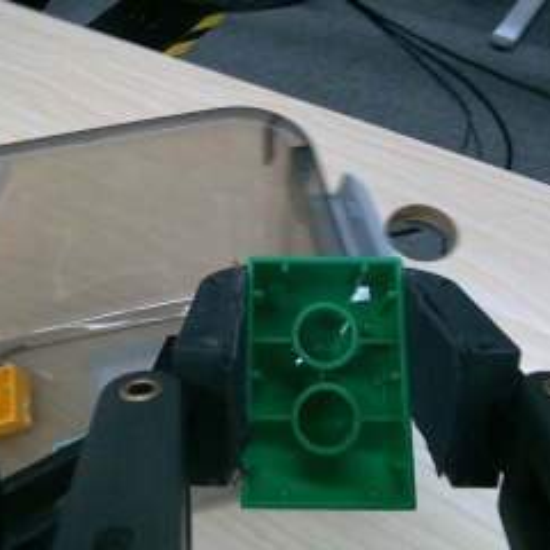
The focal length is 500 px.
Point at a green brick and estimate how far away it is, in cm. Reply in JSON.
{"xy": [326, 459], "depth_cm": 8.7}
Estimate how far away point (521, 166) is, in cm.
121.7
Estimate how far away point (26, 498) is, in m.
0.062
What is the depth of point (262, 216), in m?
0.269
